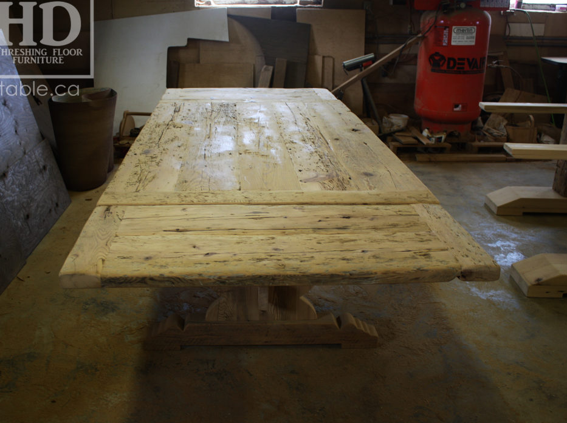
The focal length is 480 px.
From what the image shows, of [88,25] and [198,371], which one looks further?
[88,25]

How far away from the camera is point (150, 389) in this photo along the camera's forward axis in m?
1.74

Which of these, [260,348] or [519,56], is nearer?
[260,348]

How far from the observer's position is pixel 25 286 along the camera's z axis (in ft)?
7.78

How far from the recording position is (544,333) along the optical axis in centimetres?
205

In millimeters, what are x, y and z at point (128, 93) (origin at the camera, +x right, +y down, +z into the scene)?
(-1527, -1168, 4708)

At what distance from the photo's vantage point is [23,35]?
183 inches

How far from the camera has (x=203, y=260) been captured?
113 cm

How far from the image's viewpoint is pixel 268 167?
1.75m

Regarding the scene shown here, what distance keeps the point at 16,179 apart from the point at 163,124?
1.01 meters

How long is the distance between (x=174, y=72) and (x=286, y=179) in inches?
142

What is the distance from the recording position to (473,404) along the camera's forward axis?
168cm

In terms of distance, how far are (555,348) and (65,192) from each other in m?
3.03

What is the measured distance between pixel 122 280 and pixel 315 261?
0.44 metres

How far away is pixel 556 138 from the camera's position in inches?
176

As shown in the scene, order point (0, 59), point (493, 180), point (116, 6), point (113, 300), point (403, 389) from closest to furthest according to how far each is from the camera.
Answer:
1. point (403, 389)
2. point (113, 300)
3. point (0, 59)
4. point (493, 180)
5. point (116, 6)

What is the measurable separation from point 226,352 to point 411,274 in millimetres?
1063

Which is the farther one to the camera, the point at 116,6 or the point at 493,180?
the point at 116,6

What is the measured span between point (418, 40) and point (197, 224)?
3.61 metres

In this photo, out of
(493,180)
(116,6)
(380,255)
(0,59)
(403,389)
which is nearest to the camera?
(380,255)

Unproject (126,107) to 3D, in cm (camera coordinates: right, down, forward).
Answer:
(-154, -103, 469)

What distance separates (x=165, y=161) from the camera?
181cm

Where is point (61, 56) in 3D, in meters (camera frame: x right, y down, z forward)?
(-2.21, -1.55, 4.77)
